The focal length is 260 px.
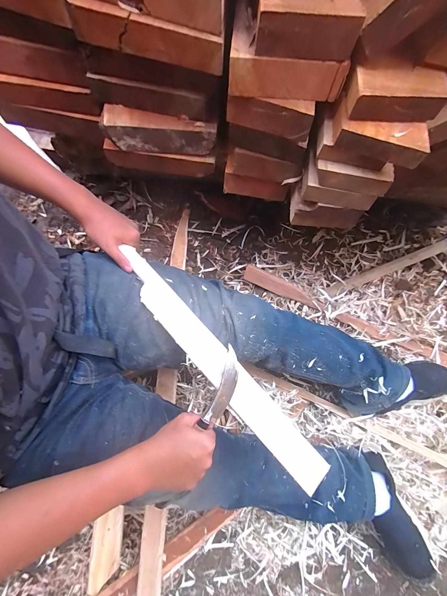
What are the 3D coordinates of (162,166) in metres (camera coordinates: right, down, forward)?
(-0.115, -0.252, 0.524)

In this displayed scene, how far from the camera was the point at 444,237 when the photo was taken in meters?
0.729

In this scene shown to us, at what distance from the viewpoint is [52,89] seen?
0.480 meters

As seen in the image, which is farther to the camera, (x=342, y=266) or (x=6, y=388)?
(x=342, y=266)

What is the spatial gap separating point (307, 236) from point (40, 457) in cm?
74.6

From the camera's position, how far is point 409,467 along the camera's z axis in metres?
0.623

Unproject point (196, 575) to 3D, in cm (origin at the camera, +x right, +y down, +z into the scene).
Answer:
(-5.5, 58.1, 51.9)

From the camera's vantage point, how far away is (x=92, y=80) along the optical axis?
0.457 m

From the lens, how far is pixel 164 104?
0.464 m

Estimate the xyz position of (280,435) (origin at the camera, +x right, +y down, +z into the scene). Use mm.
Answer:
(86, 204, 375)

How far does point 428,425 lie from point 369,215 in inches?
23.30

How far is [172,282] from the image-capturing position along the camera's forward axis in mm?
474

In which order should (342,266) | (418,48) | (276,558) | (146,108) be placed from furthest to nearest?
(342,266) → (276,558) → (146,108) → (418,48)

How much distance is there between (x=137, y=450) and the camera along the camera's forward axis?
0.331 metres

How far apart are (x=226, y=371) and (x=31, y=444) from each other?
0.294 meters

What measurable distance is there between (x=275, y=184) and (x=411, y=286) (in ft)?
1.724

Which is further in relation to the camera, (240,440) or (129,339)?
(240,440)

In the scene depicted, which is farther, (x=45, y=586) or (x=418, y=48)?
(x=45, y=586)

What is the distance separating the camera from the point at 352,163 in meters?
0.406

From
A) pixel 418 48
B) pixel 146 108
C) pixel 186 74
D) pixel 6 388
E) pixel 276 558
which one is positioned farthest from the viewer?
pixel 276 558

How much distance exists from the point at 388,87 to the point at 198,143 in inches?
11.53

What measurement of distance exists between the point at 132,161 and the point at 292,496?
725mm

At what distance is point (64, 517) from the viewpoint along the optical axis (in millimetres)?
271
